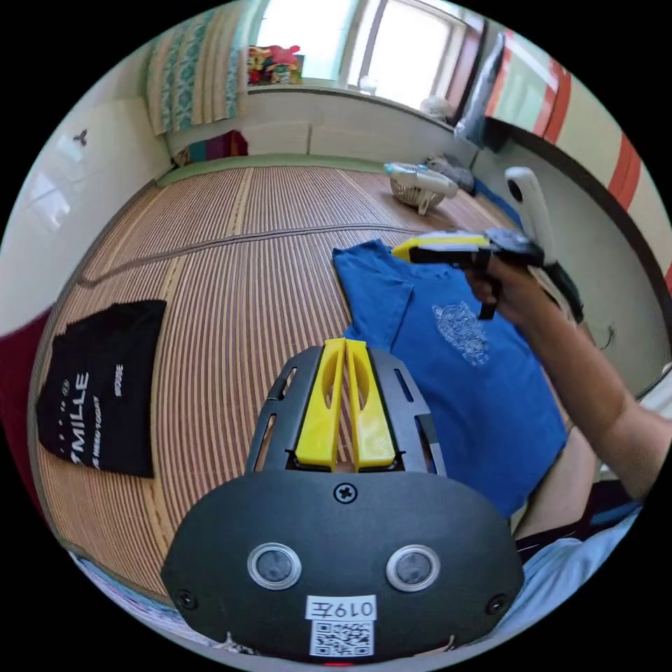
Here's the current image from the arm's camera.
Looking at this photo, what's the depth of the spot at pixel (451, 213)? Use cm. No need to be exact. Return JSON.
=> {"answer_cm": 93}
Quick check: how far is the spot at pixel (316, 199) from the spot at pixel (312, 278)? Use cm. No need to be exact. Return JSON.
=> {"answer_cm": 50}
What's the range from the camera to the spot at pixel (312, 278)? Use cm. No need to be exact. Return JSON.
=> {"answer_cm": 44}
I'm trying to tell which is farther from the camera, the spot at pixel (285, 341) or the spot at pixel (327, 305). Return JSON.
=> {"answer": "spot at pixel (327, 305)"}
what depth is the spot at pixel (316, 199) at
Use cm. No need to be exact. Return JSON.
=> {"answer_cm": 68}
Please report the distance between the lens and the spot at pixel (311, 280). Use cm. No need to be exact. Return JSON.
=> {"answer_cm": 44}
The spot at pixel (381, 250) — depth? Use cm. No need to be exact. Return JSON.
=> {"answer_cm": 51}
